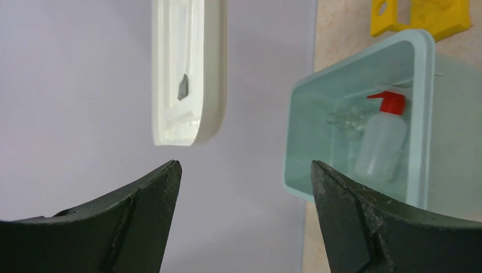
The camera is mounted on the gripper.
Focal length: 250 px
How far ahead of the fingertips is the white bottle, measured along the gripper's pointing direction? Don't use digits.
eighteen centimetres

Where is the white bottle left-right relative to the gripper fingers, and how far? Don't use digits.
right twenty-three centimetres

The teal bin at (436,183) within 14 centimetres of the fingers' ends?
no

